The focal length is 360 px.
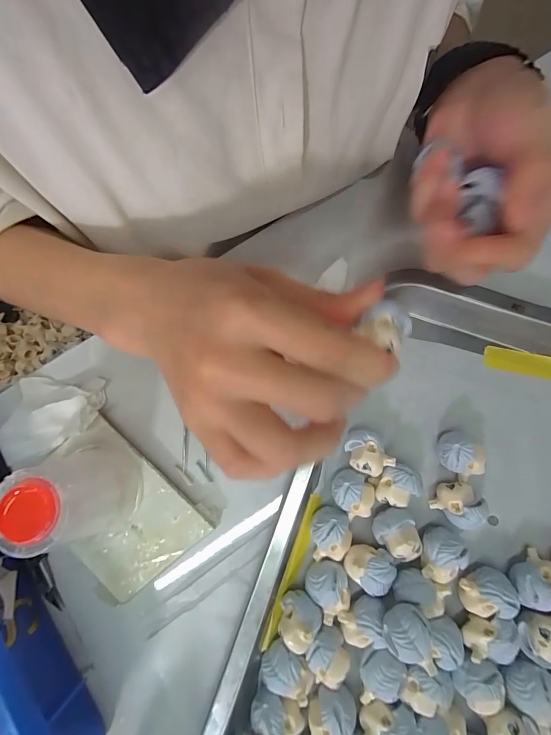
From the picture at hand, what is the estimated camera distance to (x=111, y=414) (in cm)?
24.4

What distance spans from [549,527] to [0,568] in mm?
328

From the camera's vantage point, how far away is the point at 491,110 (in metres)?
0.179

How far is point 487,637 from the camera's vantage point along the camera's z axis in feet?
0.620

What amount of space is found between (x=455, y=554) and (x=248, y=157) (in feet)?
0.792

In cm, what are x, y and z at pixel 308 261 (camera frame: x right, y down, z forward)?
(2.4, -7.8, 26.1)

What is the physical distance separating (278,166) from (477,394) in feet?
0.607

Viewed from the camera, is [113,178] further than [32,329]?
No

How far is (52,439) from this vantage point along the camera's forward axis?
233 millimetres

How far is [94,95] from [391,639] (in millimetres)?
282

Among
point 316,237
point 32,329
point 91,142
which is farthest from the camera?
point 32,329

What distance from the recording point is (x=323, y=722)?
18.4cm

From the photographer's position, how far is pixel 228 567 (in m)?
0.219

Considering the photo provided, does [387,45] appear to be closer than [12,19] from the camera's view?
No

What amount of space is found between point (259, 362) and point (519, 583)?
197 mm

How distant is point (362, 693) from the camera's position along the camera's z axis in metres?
0.194

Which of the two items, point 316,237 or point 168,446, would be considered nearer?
point 168,446

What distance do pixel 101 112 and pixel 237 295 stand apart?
107mm

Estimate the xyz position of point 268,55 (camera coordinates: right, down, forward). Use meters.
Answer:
(-0.003, -0.137, 0.157)

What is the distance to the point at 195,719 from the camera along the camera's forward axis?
205 mm

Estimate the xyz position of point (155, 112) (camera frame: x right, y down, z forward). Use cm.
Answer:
(-5.3, -11.3, 15.9)

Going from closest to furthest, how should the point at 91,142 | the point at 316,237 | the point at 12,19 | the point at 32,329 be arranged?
the point at 12,19, the point at 91,142, the point at 316,237, the point at 32,329

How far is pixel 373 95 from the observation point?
0.639 feet
